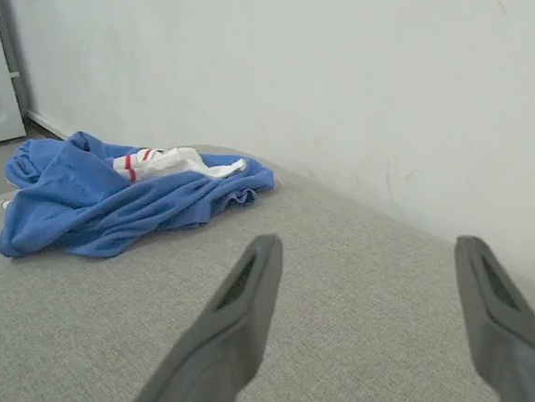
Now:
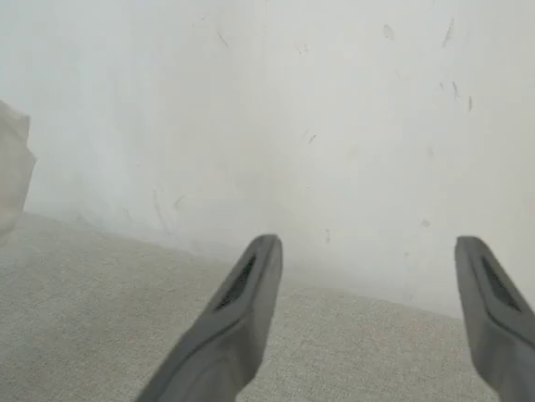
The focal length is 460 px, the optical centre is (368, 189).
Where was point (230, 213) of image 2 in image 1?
[465, 196]
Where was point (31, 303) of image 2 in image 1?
[297, 260]
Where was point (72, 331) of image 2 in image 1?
[339, 299]
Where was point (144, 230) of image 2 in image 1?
[372, 197]
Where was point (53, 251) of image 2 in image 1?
[307, 209]
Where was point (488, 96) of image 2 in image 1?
out of view
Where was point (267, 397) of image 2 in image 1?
out of view
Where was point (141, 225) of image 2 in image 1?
[369, 192]
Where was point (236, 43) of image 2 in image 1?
[514, 11]
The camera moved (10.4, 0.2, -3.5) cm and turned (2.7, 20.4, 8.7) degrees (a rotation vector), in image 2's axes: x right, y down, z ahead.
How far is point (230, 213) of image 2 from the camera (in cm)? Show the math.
Match in image 1: (465, 196)
Lens distortion: small
Without the rotation = (465, 196) rotated by (-2.7, -20.4, -8.7) degrees = (302, 216)
Disparity in x = 302 - 230 = 72 px
Pixels from centre = 302 - 368 = -66 px
Depth = (focal length × move right - pixels from centre × move ahead) / disparity = (460 × 10.4 - (-66) × (-3.5)) / 72 = (4784 - 231) / 72 = 4553 / 72 = 63.2 cm
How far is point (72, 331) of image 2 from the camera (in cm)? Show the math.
Match in image 1: (339, 299)
Lens distortion: small
Without the rotation = (339, 299) rotated by (-2.7, -20.4, -8.7) degrees = (184, 350)
Disparity in x = 184 - 72 = 112 px
Pixels from centre = 184 - 368 = -184 px
Depth = (focal length × move right - pixels from centre × move ahead) / disparity = (460 × 10.4 - (-184) × (-3.5)) / 112 = (4784 - 644) / 112 = 4140 / 112 = 37.0 cm
